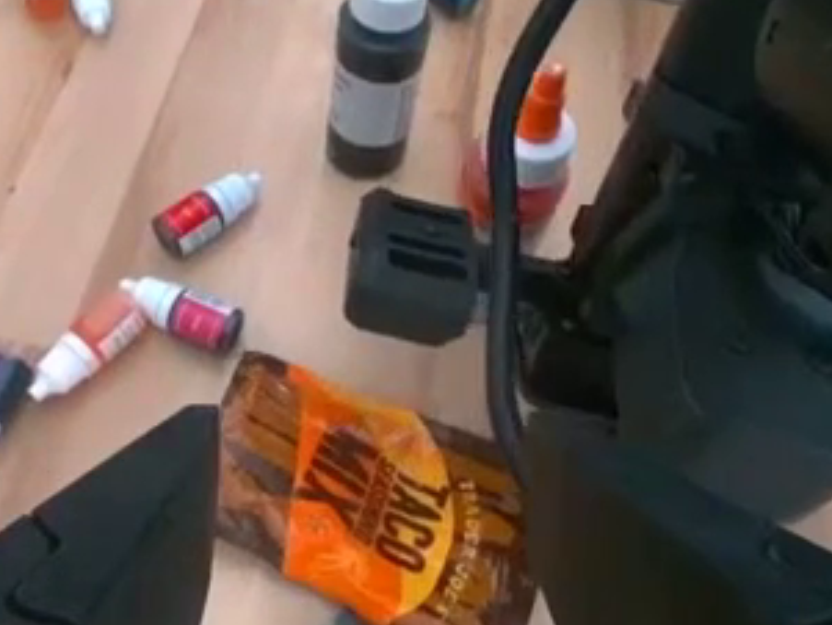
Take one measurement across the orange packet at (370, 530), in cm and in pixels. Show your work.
Real size: about 7.0 cm
Edge pixels: (342, 604), (416, 413)
Apparent size = sqrt((416 - 342)^2 + (604 - 413)^2) = 205 px
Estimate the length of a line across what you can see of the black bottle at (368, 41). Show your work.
Real size: about 3.1 cm
Edge pixels: (339, 38), (424, 47)
Apparent size = sqrt((424 - 339)^2 + (47 - 38)^2) = 85 px
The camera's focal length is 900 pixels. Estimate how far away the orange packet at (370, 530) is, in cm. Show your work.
Depth = focal length * real size / apparent size = 900 * 7.0 / 205 = 30.7 cm
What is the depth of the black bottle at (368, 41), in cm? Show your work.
Depth = focal length * real size / apparent size = 900 * 3.1 / 85 = 32.8 cm
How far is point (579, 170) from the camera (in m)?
0.40
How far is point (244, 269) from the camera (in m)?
0.36
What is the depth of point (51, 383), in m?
0.32
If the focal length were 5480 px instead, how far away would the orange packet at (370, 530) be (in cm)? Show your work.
Depth = focal length * real size / apparent size = 5480 * 7.0 / 205 = 187.1 cm
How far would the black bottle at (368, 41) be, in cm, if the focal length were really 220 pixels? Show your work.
Depth = focal length * real size / apparent size = 220 * 3.1 / 85 = 8.0 cm
